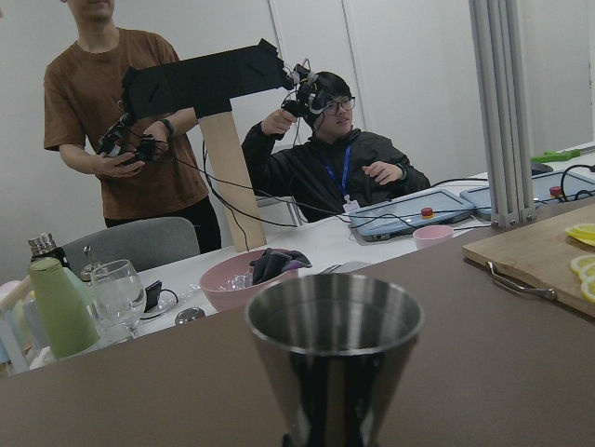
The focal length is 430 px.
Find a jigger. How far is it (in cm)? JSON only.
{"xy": [336, 335], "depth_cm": 17.8}
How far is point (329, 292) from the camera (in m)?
0.181
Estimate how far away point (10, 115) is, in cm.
219.6
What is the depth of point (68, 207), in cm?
236.6
